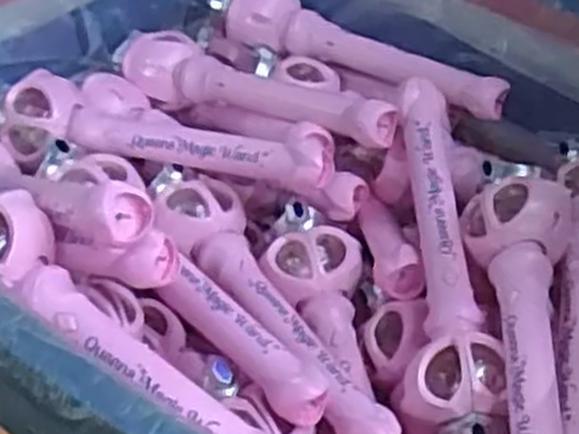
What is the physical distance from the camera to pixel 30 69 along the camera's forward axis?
90.1 centimetres

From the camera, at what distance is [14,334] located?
47.8 centimetres

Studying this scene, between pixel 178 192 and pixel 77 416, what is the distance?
1.236 feet

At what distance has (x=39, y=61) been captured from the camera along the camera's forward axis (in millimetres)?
908

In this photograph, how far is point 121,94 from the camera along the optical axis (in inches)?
36.68

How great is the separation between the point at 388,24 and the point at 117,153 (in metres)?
0.318

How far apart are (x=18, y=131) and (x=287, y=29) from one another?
0.304m

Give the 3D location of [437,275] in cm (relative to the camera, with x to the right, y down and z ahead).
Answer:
(12.9, 5.1, 73.8)

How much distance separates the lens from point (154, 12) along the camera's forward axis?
0.994 m

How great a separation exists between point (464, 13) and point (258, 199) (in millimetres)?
286

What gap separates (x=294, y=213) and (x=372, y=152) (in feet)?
0.317

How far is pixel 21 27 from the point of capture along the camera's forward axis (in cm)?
87.0

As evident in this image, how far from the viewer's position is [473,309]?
28.06 inches

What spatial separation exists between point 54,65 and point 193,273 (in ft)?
1.023

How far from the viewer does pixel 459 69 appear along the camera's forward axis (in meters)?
0.897

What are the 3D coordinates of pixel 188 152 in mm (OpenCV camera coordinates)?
(-92, -60, 817)

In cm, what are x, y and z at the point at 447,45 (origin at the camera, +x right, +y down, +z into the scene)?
(16.7, -18.0, 89.5)

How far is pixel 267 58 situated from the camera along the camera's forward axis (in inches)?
37.55
